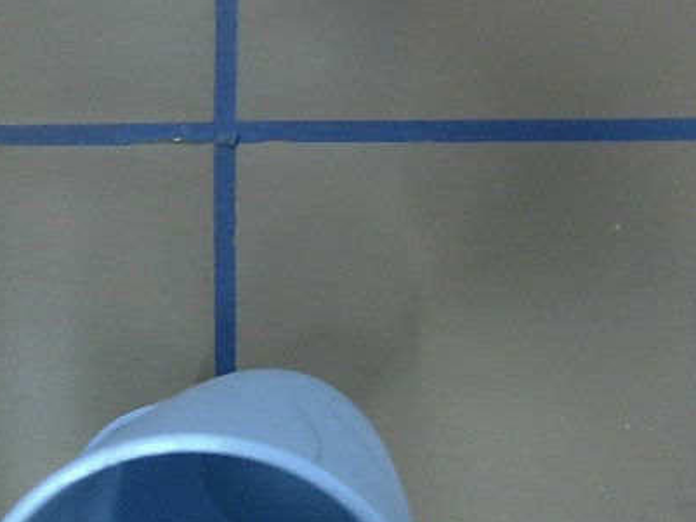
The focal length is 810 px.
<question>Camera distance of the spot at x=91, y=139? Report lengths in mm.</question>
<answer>~372 millimeters</answer>
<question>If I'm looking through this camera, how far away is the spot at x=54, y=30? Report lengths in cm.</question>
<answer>~37 centimeters</answer>
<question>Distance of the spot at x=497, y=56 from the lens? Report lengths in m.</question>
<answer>~0.36 meters</answer>
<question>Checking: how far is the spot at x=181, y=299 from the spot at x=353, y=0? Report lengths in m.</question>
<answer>~0.15 meters</answer>
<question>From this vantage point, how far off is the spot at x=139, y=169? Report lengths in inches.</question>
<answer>~15 inches</answer>
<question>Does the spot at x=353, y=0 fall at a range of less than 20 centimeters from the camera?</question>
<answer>Nope</answer>
